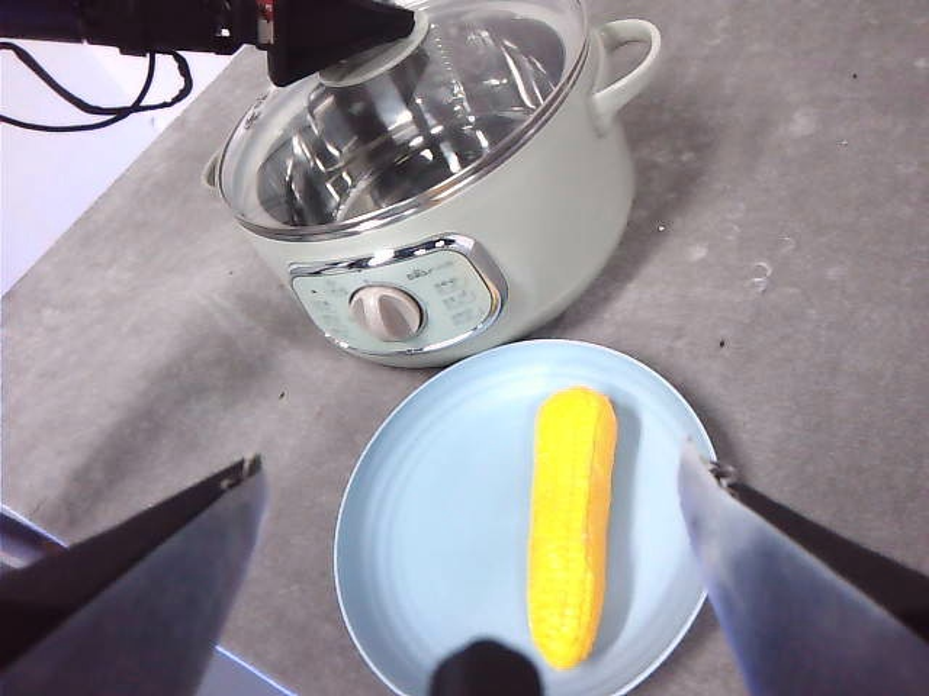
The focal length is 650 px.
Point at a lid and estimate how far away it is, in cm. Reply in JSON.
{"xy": [420, 100], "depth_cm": 49.0}
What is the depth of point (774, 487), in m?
0.310
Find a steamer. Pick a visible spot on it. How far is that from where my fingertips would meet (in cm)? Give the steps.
Where the fingertips would meet: pixel (475, 472), depth ≈ 13.4 cm
Steamer: pixel (566, 189), depth ≈ 35.1 cm
Ahead = object depth - fingertip depth = 35.1 - 13.4 = 21.7 cm
Right of the fingertips ≈ 4.9 cm
Down from the fingertips ≈ -11.0 cm
Total distance = sqrt(ahead^2 + right^2 + down^2) = sqrt(21.7^2 + 4.9^2 + (-11.0)^2) = 24.8 cm
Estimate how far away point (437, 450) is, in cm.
38.7
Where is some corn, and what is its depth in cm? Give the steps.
Pixel: (569, 522)
Edges: (560, 669), (578, 385)
Span in pixels = sqrt((578 - 560)^2 + (669 - 385)^2) = 285 px
Physical span ≈ 13.1 cm
Distance = focal length * physical span / span in pixels = 650 * 13.1 / 285 = 29.9 cm
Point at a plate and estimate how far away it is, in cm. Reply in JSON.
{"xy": [420, 506], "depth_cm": 36.9}
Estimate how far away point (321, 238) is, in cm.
33.7
